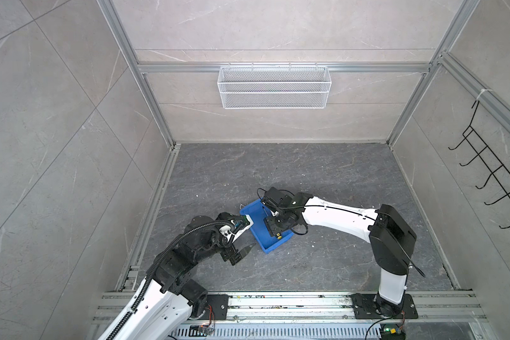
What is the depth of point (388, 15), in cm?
81.7
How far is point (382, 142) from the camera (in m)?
1.274
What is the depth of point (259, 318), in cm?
73.9
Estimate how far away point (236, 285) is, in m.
0.796
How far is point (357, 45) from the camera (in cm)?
88.9
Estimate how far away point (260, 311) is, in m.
0.744
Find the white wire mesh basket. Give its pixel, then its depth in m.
(304, 90), 0.959 m
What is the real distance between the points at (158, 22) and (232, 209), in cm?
75.8
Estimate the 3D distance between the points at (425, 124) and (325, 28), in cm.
61.7
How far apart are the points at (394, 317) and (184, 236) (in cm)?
63.6
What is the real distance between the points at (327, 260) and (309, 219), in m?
0.342
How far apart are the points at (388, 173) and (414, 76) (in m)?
0.444
